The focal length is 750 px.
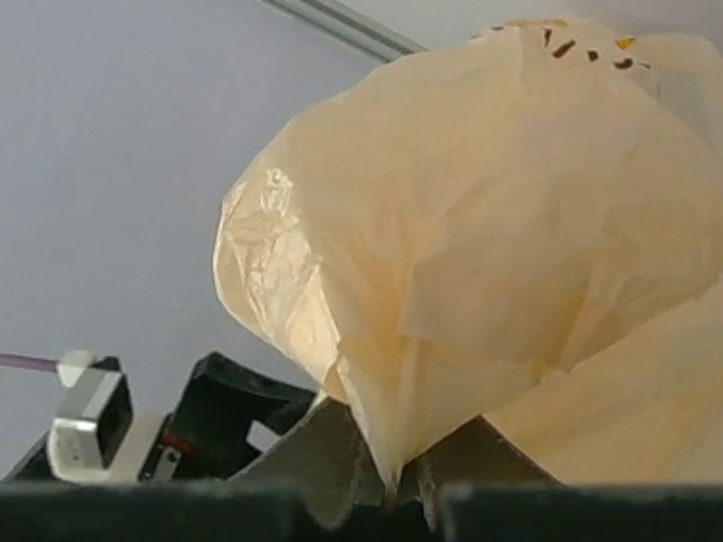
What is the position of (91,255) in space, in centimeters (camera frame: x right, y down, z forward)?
(-27.7, -1.7, 79.0)

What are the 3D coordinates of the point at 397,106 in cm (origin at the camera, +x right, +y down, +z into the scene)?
(0.6, -2.8, 12.7)

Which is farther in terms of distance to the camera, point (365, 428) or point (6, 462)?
point (6, 462)

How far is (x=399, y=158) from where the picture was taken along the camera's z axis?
0.115 m

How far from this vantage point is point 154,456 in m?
0.446

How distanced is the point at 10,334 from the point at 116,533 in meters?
0.810

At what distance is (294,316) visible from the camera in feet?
0.326

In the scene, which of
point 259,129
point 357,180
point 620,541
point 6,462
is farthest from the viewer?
point 259,129

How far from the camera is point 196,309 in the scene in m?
0.823

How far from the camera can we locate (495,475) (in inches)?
3.03

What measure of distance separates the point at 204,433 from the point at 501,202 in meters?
0.390

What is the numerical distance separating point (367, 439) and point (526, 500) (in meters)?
0.055

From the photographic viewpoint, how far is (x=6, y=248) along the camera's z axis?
76.7 centimetres

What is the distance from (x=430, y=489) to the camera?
74 mm

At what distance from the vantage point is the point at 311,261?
0.334ft

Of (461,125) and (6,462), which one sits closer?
(461,125)

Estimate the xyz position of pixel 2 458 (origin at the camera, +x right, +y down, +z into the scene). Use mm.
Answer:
(-351, 184, 764)

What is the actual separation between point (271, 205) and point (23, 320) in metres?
0.736

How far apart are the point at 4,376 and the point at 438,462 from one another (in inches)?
30.57

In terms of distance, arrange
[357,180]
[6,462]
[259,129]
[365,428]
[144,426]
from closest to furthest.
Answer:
1. [365,428]
2. [357,180]
3. [144,426]
4. [6,462]
5. [259,129]

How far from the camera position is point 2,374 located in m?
0.765

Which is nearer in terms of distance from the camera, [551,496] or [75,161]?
[551,496]
